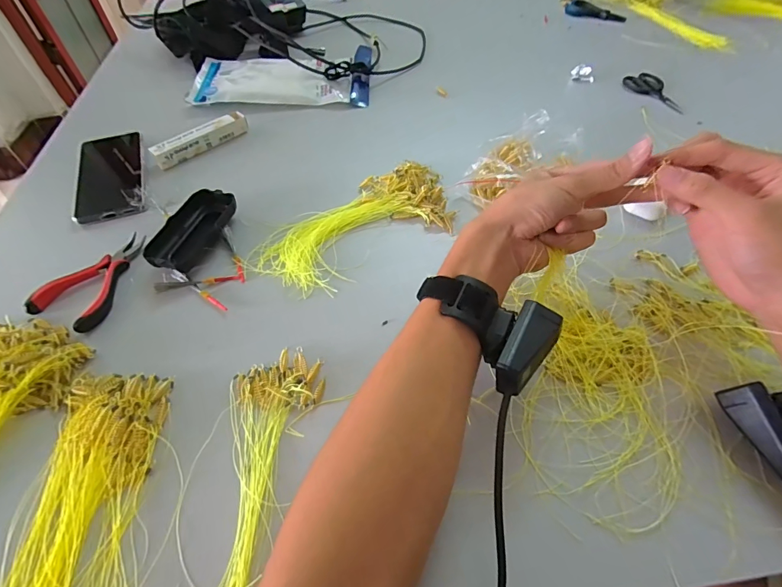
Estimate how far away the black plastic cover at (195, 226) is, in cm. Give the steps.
Edge pixels: (221, 190), (158, 267)
Real span ≈ 11.0 cm
Span in pixels = √((221 − 158)² + (267 − 190)²) = 99 px
Focal length ≈ 390 px
Depth = focal length × real span / span in pixels = 390 × 11.0 / 99 = 43.3 cm
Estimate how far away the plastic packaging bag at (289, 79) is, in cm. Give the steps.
Edge pixels: (194, 81), (369, 84)
Real span ≈ 28.4 cm
Span in pixels = √((369 − 194)² + (84 − 81)²) = 175 px
Depth = focal length × real span / span in pixels = 390 × 28.4 / 175 = 63.3 cm
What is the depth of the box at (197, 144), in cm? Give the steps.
Edge pixels: (154, 160), (246, 119)
Real span ≈ 13.7 cm
Span in pixels = √((246 − 154)² + (160 − 119)²) = 101 px
Depth = focal length × real span / span in pixels = 390 × 13.7 / 101 = 52.9 cm
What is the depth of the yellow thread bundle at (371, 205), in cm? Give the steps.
Edge pixels: (255, 270), (439, 175)
Real span ≈ 23.4 cm
Span in pixels = √((439 − 255)² + (270 − 175)²) = 207 px
Depth = focal length × real span / span in pixels = 390 × 23.4 / 207 = 44.1 cm
